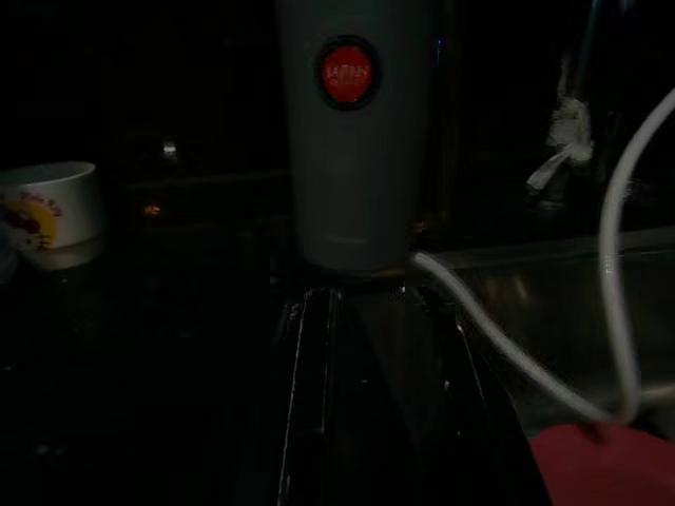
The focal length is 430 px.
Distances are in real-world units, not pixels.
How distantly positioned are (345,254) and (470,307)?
0.147 meters

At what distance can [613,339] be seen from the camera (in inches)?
11.82

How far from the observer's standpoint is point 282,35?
31.2 centimetres

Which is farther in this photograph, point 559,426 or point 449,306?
point 559,426

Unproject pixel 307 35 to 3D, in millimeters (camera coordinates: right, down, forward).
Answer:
(-20, -144, 288)

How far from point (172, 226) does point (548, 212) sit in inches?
16.30

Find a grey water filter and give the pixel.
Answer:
[353, 138]

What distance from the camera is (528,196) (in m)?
0.506

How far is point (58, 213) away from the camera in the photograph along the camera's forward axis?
0.359 m

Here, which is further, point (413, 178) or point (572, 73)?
point (572, 73)

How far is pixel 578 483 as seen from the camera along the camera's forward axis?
36.0 centimetres

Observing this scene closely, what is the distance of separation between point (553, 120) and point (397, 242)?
0.236 metres

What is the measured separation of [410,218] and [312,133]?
0.111 metres

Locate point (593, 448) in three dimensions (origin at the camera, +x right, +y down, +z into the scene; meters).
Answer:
(0.233, 0.181, 0.387)

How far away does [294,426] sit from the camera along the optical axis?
0.201ft

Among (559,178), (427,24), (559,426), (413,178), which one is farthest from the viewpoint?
(559,178)

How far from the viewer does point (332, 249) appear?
1.178 ft

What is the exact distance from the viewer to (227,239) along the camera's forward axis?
1.420ft
